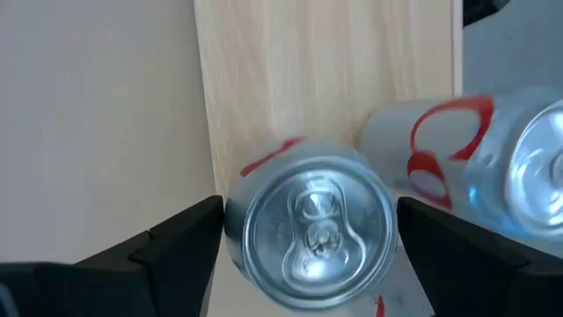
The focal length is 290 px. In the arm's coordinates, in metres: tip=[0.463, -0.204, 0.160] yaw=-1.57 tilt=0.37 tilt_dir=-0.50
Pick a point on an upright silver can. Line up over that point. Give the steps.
Upright silver can: at (310, 221)
Going straight down, the gripper lands at: (312, 208)
Gap right in the image ≈ -0.006 m
Gap up in the image ≈ 0.000 m
Image right, in the arm's axes = (cos(yaw), sin(yaw)) = (cos(-1.57), sin(-1.57)) = (0.001, -1.000)
Image up, in the arm's axes = (-sin(yaw), cos(yaw)) = (1.000, 0.001)
Move = gap right * image right + gap up * image up = -0.006 * (0.001, -1.000) + 0.000 * (1.000, 0.001) = (0.000, 0.006) m
Goal = tip + move = (0.463, -0.204) + (0.000, 0.006) = (0.463, -0.198) m
Distance to move = sqrt(0.000^2 + 0.006^2) = 0.006 m
Lined up to begin with (within 0.02 m)? 0.006 < 0.02, so yes
